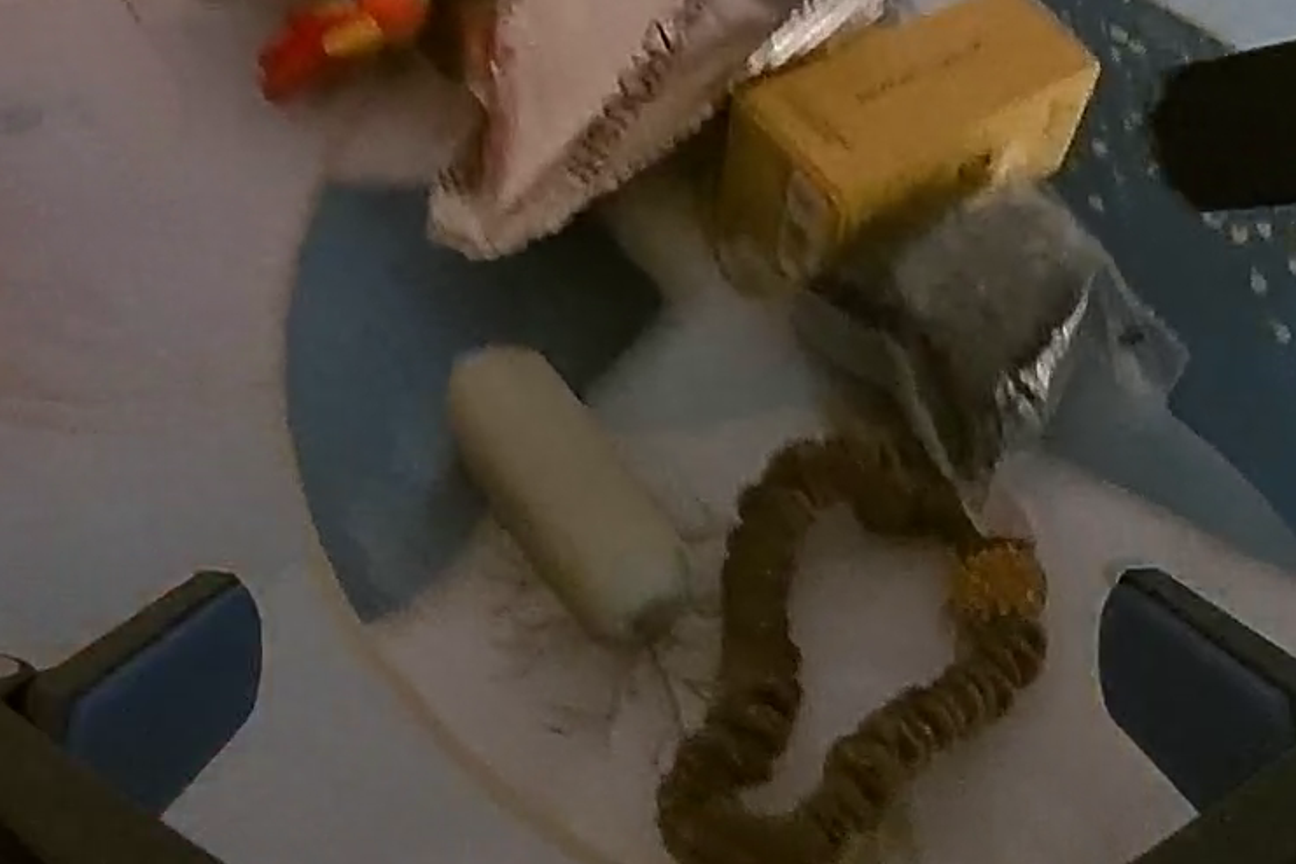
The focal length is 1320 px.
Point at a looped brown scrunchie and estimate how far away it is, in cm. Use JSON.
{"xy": [838, 681], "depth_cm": 19.5}
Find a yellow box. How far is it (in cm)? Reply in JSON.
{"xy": [899, 130], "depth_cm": 22.8}
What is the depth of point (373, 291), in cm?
23.6
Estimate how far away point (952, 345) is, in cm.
20.3
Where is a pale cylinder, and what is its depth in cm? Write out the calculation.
Location: (571, 506)
Opposite edges: (463, 361), (663, 622)
Span in pixels = √((663 − 463)² + (622 − 361)²) = 329 px
Real span ≈ 5.1 cm
Distance = focal length × real span ÷ span in pixels = 1320 × 5.1 ÷ 329 = 20.5 cm
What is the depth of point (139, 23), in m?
0.277
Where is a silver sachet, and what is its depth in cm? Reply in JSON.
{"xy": [611, 60], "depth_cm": 22.9}
